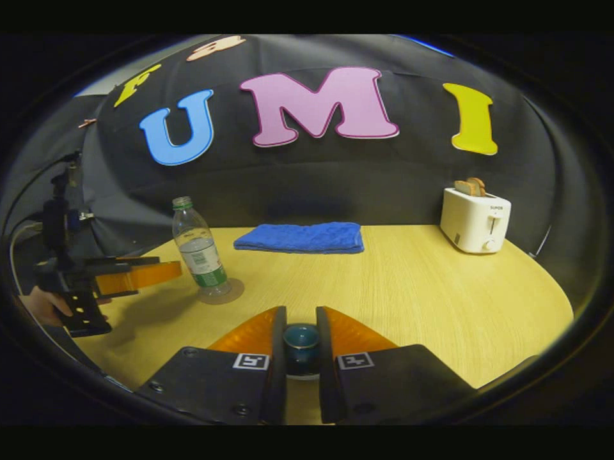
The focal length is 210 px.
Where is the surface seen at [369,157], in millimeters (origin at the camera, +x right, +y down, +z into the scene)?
(175, -230, 520)

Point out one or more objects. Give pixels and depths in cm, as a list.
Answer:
- toaster (474, 220): 36.1 cm
- small dark blue teacup (300, 338): 10.3 cm
- towel (302, 237): 59.8 cm
- bottle (197, 249): 30.8 cm

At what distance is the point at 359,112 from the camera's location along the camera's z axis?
0.44 m

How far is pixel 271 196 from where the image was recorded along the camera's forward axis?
0.66 metres

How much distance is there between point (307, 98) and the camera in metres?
0.45

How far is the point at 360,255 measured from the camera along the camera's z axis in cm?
49.7

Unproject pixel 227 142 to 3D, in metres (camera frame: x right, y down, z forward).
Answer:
(-0.247, -0.317, 0.556)

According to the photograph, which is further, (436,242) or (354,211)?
(354,211)

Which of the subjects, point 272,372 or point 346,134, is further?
point 346,134

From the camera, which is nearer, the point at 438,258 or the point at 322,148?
the point at 438,258

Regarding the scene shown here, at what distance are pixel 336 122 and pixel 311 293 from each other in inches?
18.88

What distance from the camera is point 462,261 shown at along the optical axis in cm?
38.5

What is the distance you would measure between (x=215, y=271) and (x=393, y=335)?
323 millimetres

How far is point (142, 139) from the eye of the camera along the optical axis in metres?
0.56

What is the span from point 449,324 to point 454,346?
0.05 meters

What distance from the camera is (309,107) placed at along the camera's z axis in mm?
461

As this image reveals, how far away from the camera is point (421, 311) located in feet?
0.91

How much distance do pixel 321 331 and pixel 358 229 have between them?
0.54 metres
